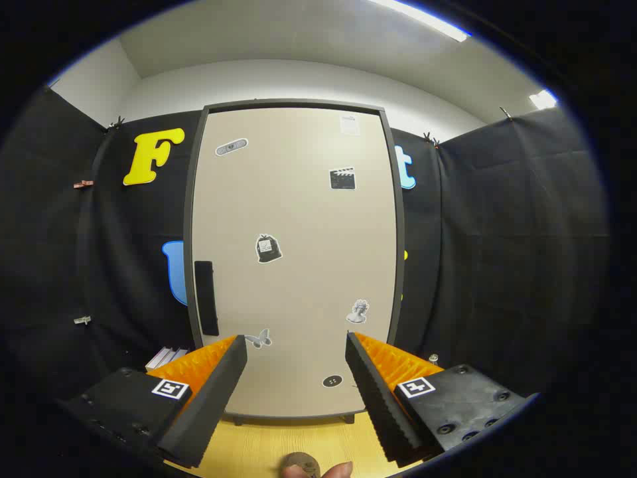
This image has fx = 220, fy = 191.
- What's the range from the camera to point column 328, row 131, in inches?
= 14.3
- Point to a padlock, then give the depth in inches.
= No padlock in view.
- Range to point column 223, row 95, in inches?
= 33.1
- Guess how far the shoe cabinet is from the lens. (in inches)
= 13.8
